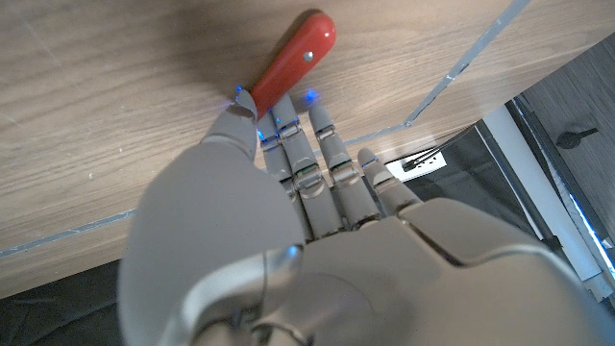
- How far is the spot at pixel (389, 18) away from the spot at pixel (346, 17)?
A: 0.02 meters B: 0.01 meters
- A
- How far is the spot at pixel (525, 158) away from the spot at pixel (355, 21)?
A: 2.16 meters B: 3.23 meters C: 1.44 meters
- A
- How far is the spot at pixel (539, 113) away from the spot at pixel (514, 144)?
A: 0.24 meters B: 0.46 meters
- A
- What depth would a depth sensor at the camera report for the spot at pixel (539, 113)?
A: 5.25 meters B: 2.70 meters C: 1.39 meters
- C
